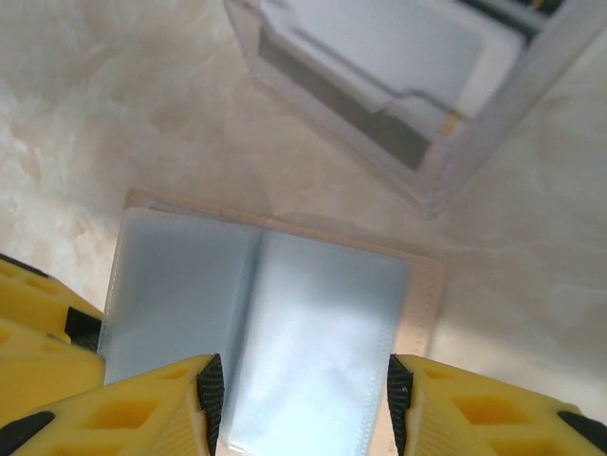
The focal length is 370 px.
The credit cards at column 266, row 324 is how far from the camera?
15.8 cm
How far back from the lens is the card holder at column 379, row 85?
12.1 cm
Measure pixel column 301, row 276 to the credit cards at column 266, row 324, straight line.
2.5 cm
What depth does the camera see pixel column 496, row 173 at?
13.3 cm
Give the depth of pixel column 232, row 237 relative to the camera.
16.9 cm
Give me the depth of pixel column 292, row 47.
14.1 cm
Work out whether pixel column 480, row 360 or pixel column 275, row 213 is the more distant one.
pixel column 275, row 213
